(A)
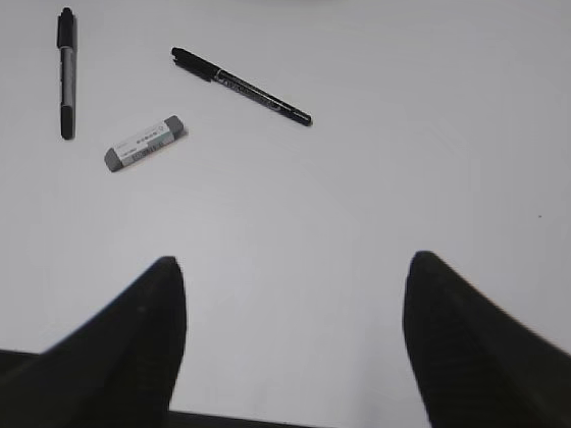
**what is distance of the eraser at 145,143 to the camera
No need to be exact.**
Approx. 387mm.

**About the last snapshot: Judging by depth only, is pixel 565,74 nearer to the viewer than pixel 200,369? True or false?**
False.

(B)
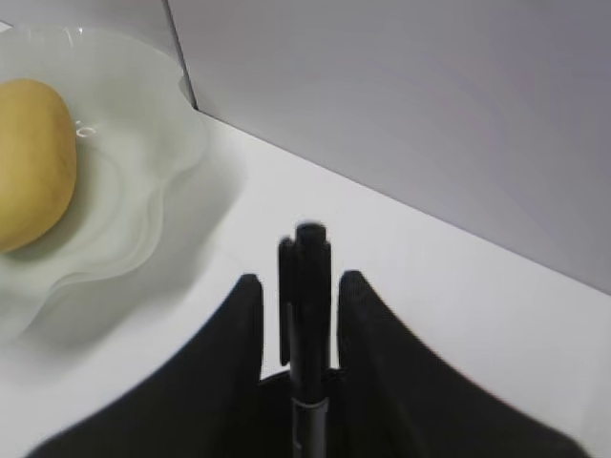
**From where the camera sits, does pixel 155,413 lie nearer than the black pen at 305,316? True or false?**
True.

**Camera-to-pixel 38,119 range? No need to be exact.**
Approx. 278mm.

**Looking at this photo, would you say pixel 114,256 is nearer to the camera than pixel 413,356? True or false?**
False.

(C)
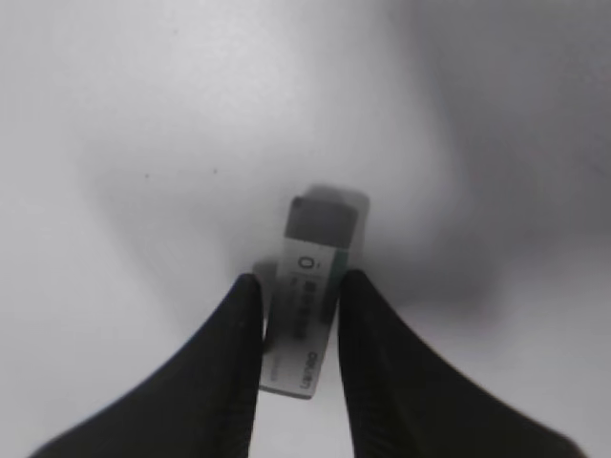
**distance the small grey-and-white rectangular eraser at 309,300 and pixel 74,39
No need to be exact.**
Approx. 77mm.

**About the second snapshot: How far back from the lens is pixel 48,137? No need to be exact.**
Approx. 276mm.

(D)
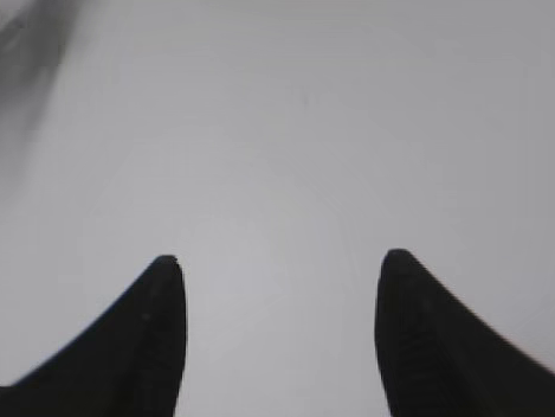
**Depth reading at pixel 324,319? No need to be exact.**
Approx. 345mm.

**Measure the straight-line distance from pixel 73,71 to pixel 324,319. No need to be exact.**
Approx. 284mm.

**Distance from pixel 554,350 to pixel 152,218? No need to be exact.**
Approx. 255mm.

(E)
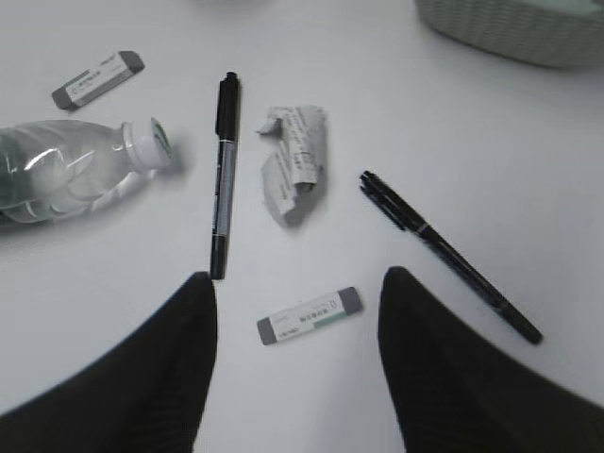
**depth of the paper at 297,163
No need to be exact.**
Approx. 259mm.

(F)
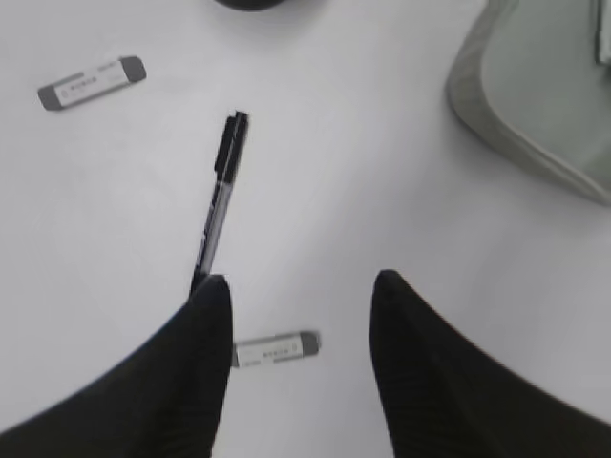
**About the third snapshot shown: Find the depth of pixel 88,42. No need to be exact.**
Approx. 102mm.

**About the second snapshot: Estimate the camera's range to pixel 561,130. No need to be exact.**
Approx. 204mm.

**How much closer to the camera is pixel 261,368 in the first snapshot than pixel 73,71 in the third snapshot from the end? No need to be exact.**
138mm.

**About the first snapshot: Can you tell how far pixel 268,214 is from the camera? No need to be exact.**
Approx. 371mm.

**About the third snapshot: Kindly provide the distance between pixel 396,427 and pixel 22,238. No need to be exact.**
Approx. 108mm.

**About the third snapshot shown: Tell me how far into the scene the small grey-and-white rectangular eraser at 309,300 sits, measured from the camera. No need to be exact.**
Approx. 110mm.

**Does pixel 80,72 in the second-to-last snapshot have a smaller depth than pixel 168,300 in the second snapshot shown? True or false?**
False.

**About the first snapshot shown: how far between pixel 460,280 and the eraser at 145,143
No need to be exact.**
Approx. 326mm.

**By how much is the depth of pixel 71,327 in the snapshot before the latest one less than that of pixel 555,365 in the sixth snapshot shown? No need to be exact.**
47mm.

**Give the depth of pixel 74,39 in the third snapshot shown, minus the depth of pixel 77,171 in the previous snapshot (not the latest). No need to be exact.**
-171mm.

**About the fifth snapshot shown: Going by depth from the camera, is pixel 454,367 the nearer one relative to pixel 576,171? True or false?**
True.

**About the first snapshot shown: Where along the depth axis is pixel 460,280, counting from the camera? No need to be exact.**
Approx. 102mm.

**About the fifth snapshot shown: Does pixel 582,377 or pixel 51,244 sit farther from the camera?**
Pixel 51,244.

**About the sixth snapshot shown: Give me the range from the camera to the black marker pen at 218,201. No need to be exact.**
Approx. 307mm.

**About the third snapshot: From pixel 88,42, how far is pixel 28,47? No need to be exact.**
Approx. 14mm.

